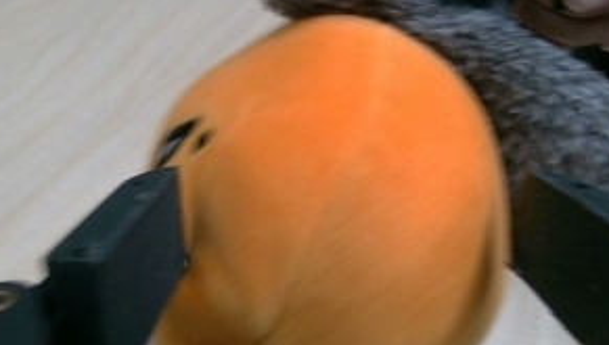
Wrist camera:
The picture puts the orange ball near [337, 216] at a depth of 3.7 inches.
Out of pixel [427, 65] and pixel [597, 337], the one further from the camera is pixel [427, 65].
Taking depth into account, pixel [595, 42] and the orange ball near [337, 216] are 7.1 inches apart.
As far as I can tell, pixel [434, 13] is 5.1 inches from the camera.
